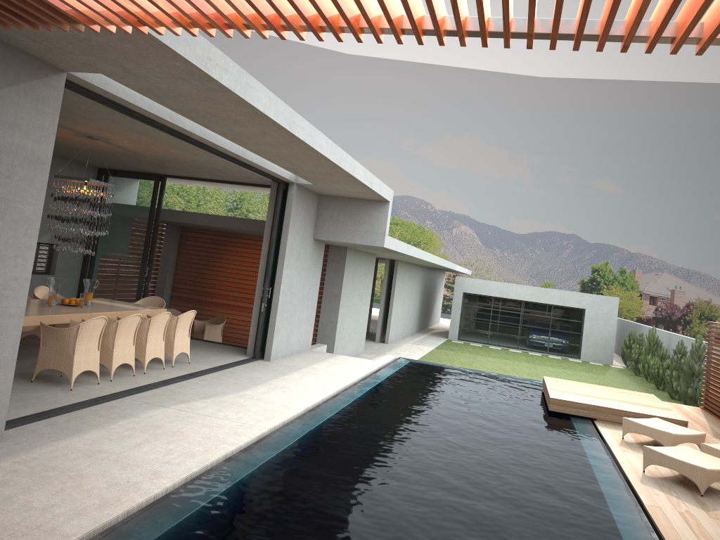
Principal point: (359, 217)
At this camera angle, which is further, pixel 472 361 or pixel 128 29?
pixel 472 361

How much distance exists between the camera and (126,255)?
13.0 meters

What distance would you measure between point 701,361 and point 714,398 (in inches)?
169

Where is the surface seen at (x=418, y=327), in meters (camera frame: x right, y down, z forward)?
(2.72, 5.06, 28.74)

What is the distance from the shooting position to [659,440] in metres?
8.15

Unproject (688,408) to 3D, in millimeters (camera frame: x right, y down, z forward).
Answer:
(6474, 3749, 12238)

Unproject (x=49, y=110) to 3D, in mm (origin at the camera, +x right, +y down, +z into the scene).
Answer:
(-2722, -945, 5449)

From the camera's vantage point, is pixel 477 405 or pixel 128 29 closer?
pixel 128 29

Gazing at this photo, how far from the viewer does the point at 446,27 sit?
10.3ft

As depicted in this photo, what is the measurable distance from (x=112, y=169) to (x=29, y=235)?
8.37m

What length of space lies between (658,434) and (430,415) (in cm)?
298

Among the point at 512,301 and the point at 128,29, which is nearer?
the point at 128,29

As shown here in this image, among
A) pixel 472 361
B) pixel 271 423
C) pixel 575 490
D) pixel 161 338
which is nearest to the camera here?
pixel 575 490

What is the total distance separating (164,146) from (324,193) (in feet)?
13.0

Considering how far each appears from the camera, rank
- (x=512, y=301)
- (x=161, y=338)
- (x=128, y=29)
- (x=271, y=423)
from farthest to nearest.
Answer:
(x=512, y=301)
(x=161, y=338)
(x=271, y=423)
(x=128, y=29)

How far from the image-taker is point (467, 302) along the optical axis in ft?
89.9

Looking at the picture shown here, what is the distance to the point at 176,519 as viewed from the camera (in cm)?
428

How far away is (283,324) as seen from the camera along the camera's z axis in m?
11.6

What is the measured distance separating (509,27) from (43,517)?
4104 mm

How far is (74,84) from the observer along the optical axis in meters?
5.98

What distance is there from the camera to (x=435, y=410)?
29.3 ft

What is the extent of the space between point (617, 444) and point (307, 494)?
5118 millimetres

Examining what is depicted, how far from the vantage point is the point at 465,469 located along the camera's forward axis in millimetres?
6299
